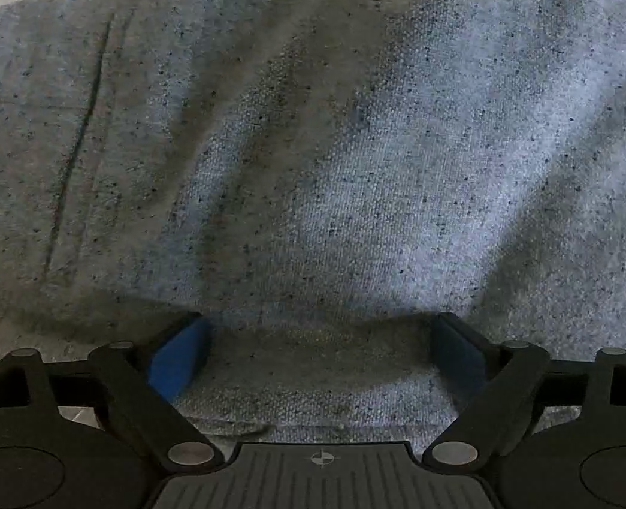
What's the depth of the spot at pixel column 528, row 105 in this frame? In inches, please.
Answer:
Close to 4.7 in.
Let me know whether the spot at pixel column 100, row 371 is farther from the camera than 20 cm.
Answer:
No
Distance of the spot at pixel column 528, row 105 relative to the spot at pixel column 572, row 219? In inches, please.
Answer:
Roughly 1.5 in in a straight line.
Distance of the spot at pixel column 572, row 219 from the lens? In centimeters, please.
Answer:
It's 12.0 cm away.
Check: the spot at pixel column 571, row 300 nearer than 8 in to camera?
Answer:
Yes
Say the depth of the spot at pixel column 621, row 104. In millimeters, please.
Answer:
About 119 mm.
